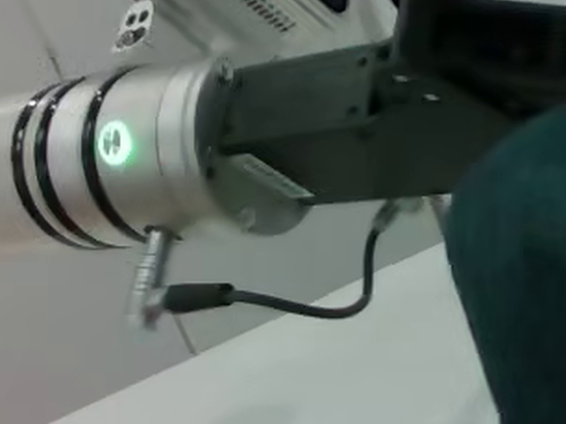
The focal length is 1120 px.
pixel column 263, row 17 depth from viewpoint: 14.3 in
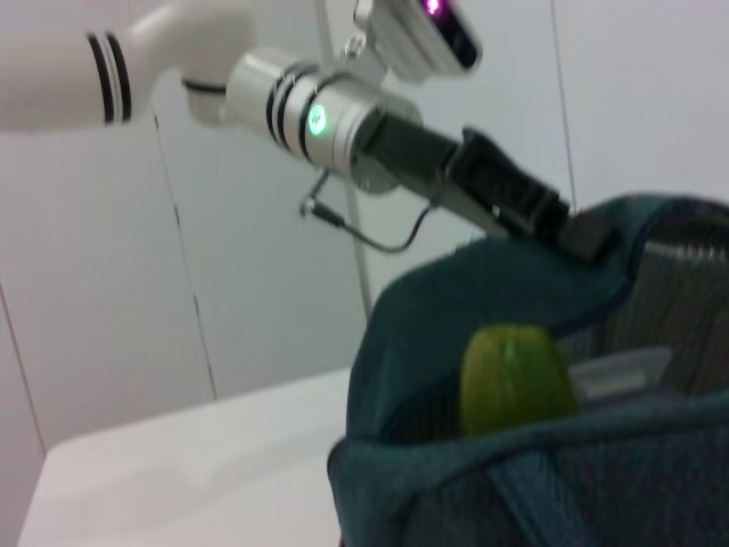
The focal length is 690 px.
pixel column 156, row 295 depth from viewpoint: 63.5 in
